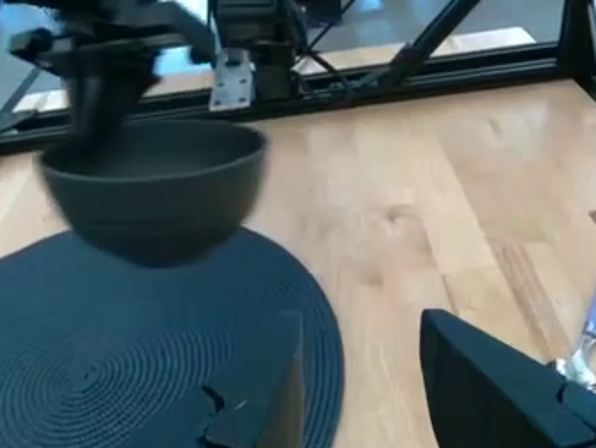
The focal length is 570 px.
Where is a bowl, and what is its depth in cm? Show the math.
Pixel: (152, 189)
Endpoints: (50, 193), (256, 193)
Size in the image = 256 − 50 = 206 px
True size ≈ 11.9 cm
Distance = focal length × true size ÷ size in the image = 570 × 11.9 ÷ 206 = 32.9 cm
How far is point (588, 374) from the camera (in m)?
0.360
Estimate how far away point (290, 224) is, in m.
0.520
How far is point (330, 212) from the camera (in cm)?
52.8
